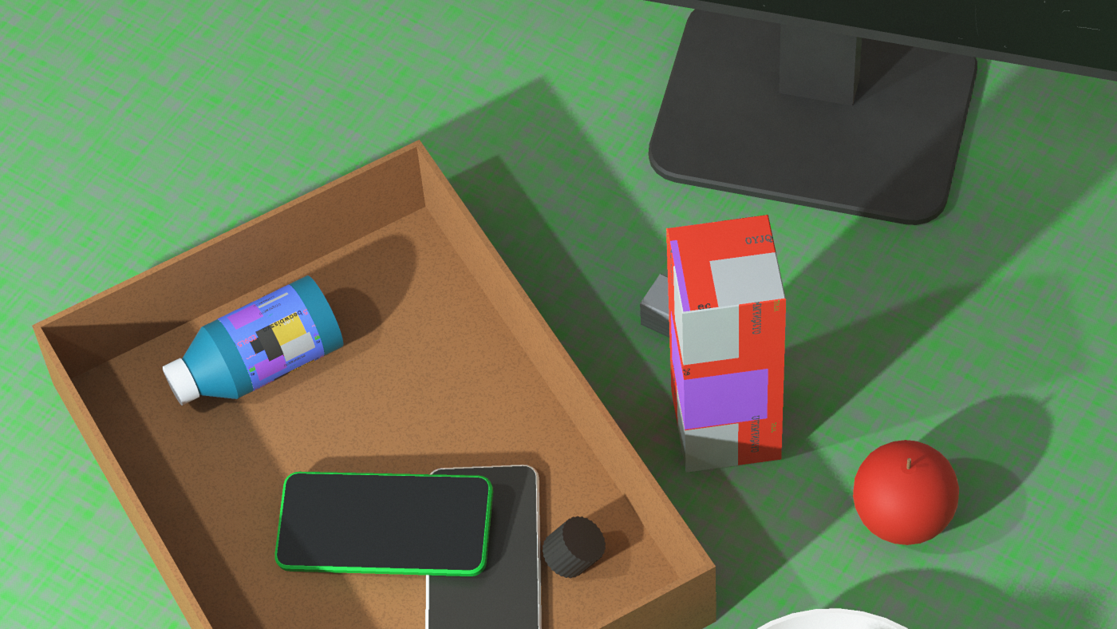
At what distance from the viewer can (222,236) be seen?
2005mm

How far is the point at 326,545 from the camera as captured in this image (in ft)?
6.341

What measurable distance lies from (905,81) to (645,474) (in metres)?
0.422

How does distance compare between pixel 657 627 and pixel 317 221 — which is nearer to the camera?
pixel 657 627

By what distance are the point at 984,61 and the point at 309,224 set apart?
1.706 ft

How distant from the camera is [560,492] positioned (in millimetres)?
1962

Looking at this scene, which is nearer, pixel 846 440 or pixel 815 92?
pixel 846 440

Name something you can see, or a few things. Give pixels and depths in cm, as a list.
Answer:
- monitor (852, 93): 211.2 cm
- cap (574, 547): 189.8 cm

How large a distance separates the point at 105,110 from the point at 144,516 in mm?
407

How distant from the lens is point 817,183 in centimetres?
208.6

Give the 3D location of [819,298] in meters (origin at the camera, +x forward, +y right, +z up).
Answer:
(2.043, 0.184, 0.011)

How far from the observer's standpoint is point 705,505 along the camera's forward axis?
76.94 inches

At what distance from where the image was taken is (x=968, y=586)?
191.1cm

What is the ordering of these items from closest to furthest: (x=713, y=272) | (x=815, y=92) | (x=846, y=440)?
(x=713, y=272)
(x=846, y=440)
(x=815, y=92)

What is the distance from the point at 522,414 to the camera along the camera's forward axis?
6.554ft

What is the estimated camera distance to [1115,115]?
2.119m

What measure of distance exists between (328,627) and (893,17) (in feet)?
1.881

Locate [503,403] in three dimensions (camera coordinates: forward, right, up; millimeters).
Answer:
(2004, -38, -62)
